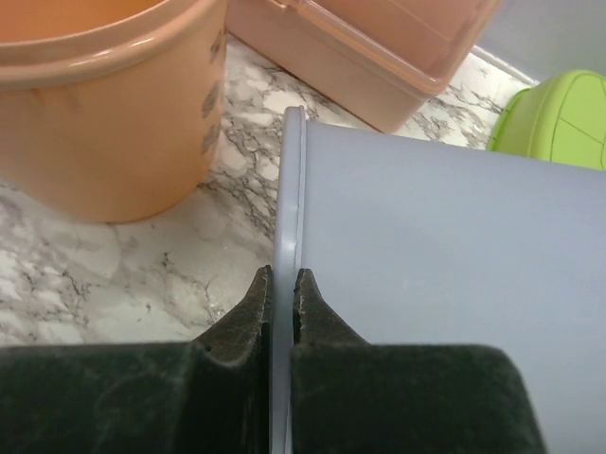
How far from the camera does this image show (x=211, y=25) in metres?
0.211

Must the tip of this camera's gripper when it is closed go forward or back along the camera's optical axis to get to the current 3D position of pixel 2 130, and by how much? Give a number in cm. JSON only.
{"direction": "forward", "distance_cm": 4.2}

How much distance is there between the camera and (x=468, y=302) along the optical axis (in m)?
0.150

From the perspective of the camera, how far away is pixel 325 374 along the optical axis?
3.2 centimetres

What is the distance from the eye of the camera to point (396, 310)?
0.476ft

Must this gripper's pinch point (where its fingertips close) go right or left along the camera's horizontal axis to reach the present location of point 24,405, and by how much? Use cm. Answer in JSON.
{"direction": "left", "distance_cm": 1.8}

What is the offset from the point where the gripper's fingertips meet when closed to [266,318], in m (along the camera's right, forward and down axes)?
(-0.004, -0.054, 0.003)

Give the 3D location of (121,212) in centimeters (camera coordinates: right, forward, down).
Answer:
(-16.8, 33.6, -1.6)

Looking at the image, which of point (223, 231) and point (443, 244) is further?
point (223, 231)

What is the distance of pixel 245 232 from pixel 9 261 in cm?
22.2

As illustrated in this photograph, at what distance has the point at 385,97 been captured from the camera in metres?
0.412

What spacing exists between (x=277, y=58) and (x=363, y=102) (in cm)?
12.2

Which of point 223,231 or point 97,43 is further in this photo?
point 223,231

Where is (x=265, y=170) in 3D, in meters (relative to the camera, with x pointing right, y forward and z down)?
(-0.046, 0.427, -0.068)

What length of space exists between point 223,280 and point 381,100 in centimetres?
26.3

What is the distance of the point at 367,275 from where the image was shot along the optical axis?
147 mm

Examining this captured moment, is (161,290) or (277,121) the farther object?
(277,121)

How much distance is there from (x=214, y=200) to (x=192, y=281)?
90 mm

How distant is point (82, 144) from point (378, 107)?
1.047 ft

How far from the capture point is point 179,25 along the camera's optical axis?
0.182 metres

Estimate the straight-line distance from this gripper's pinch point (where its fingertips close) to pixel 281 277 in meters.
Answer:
0.018

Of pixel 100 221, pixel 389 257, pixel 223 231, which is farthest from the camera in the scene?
pixel 223 231

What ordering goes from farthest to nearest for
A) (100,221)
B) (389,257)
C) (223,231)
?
1. (223,231)
2. (100,221)
3. (389,257)

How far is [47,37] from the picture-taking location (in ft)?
1.170

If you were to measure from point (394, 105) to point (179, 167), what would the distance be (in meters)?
0.246

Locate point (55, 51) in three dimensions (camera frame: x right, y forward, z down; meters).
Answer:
(-0.106, 0.156, -0.076)

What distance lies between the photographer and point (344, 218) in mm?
156
